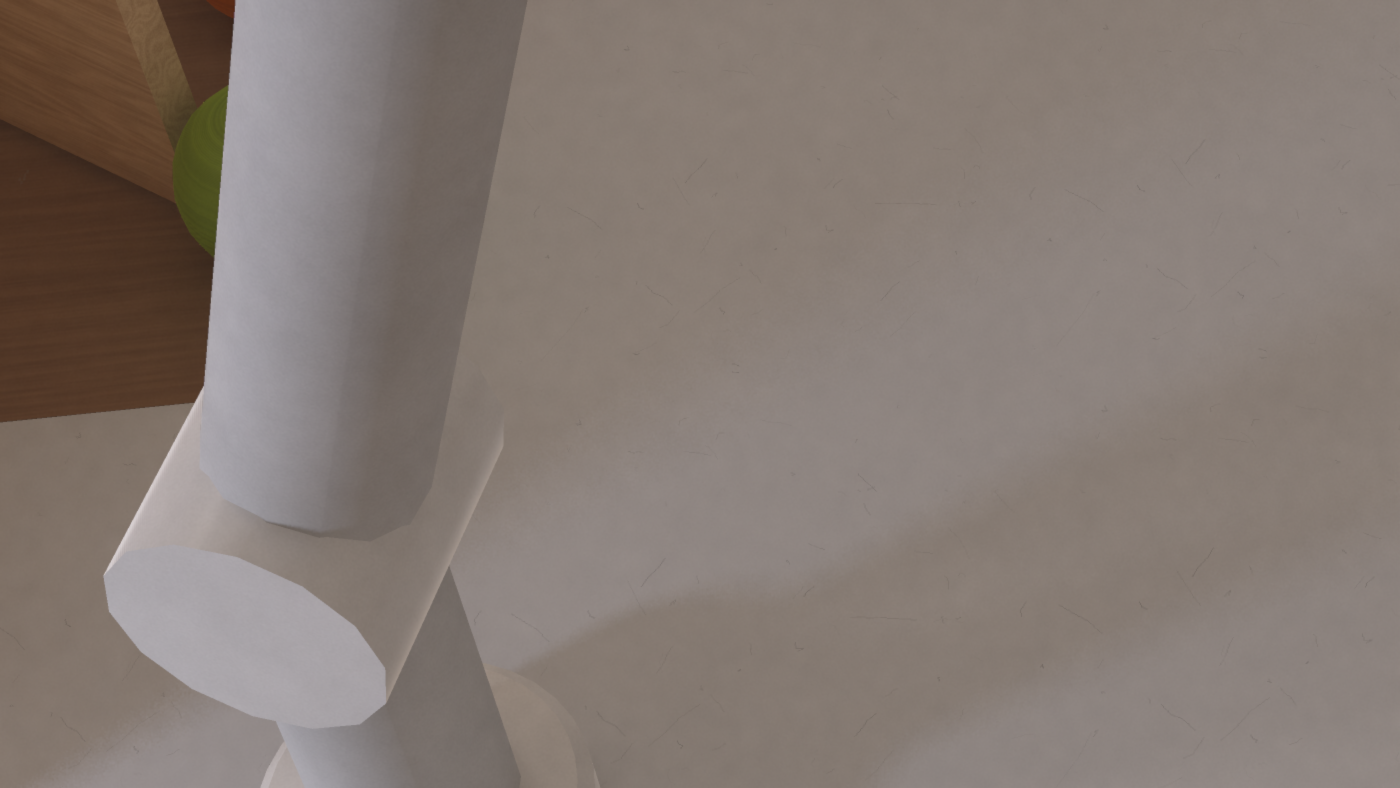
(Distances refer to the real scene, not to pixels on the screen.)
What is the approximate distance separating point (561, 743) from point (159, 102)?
0.27 meters

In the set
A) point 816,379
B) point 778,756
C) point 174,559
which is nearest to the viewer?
point 174,559

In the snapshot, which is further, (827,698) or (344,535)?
(827,698)

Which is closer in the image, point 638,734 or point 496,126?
point 496,126

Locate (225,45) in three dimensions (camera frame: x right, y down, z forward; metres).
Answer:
(-0.160, -0.117, 1.113)

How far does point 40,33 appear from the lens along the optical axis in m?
1.03

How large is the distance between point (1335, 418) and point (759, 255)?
7.29 inches

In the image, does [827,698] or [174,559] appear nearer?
[174,559]

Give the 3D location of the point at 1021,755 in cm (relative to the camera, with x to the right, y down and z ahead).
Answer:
(8.7, 9.8, 89.4)

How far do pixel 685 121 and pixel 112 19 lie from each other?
0.608ft

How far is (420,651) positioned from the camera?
2.585 feet

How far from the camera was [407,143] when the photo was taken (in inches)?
24.20

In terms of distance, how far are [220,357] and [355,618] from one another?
0.07 meters

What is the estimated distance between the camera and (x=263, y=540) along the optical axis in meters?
0.73

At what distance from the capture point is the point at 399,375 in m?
0.68

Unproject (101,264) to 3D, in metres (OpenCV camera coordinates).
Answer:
(-0.191, -0.041, 1.057)

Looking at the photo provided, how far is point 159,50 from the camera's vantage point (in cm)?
101.3

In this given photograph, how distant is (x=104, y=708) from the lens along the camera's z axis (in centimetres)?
94.7

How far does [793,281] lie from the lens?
1.01 meters

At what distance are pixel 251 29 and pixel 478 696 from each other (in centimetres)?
26.2

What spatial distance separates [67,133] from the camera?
3.534 ft

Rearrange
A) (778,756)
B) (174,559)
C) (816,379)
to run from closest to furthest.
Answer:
(174,559) → (778,756) → (816,379)

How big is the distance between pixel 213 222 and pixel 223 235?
34.5 cm
